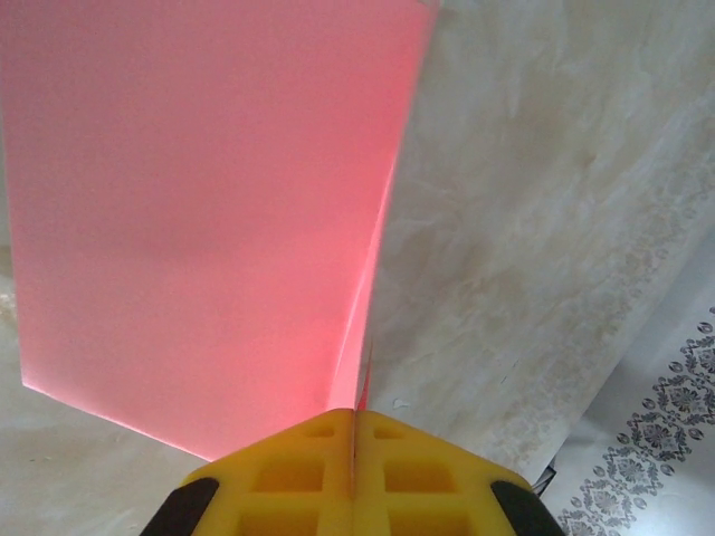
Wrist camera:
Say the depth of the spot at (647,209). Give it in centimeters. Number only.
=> 31.4
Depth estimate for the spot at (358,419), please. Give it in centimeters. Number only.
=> 8.4
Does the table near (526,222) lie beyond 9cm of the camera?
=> yes
